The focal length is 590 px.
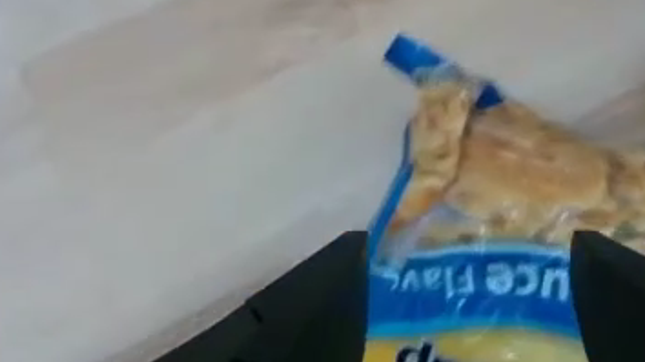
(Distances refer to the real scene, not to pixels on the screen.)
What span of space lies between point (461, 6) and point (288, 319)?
157 millimetres

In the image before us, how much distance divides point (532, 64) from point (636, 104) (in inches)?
1.43

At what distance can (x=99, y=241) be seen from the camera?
207 millimetres

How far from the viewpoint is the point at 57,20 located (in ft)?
0.758

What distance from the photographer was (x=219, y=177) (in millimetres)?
208

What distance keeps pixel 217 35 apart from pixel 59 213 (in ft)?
0.265

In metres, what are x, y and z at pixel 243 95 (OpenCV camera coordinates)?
(-0.027, -0.030, 0.215)

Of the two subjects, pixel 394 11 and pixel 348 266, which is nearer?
pixel 348 266

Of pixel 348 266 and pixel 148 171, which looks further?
pixel 148 171

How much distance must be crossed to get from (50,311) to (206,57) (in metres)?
0.098

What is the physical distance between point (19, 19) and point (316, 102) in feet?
0.377

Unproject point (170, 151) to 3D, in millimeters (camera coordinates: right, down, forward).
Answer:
(-51, -10, 212)

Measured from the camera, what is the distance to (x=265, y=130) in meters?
0.210

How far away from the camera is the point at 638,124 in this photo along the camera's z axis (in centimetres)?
17.7

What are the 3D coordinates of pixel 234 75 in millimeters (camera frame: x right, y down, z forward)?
(-31, -38, 217)

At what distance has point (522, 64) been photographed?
0.190 meters

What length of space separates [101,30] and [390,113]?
112mm

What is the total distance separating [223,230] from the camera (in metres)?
0.203

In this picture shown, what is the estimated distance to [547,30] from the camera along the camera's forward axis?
191mm

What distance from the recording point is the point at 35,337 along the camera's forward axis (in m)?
0.199

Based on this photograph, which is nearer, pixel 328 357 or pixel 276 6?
pixel 328 357
